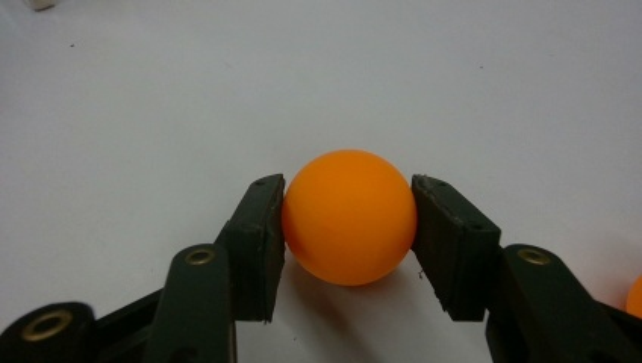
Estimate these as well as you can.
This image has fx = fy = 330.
- Is the orange ball at (349, 201) more than 0.07 metres wide, edge to edge?
A) Yes
B) No
- B) No
- Work out how far the orange ball at (349, 201) is from the camera's viewpoint.
A) 0.070 metres
B) 0.033 metres
C) 0.015 metres
- A) 0.070 metres
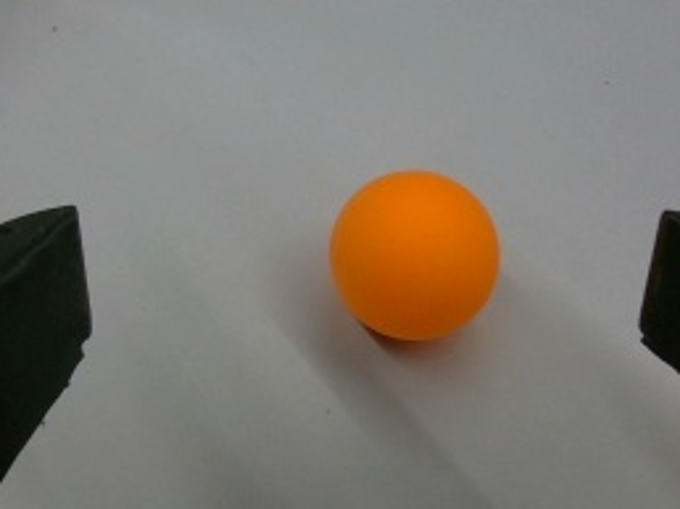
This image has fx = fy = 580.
- Work out how far the orange ball is from the camera's viewpoint.
A) 0.470 metres
B) 0.121 metres
C) 0.239 metres
- B) 0.121 metres
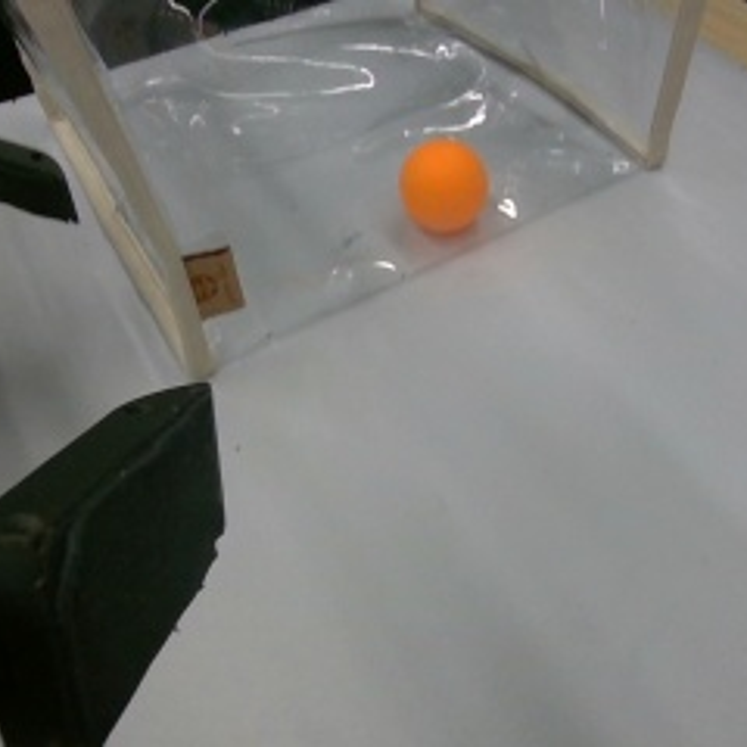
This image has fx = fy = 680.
- Work out how far the orange ball is from the camera's viewpoint.
A) 0.293 metres
B) 0.158 metres
- A) 0.293 metres
